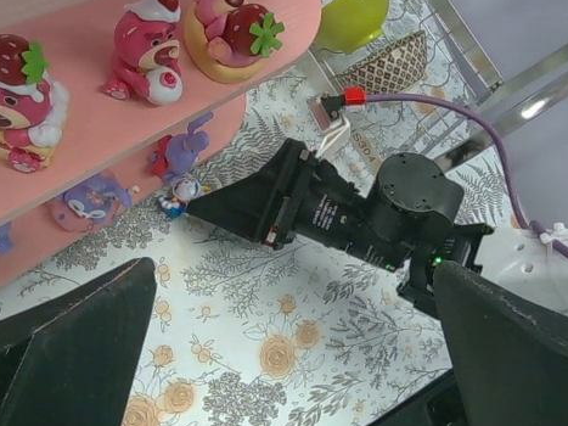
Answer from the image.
If I widen the canvas only on the side opposite where the pink-bodied toy near 230,34 lies relative to the gripper, do I extend the right or left edge? Format: JSON
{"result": "right"}

In standard image coordinates, is the x value of the patterned bowl near 395,67 less than half the image width? Format: JSON
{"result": "no"}

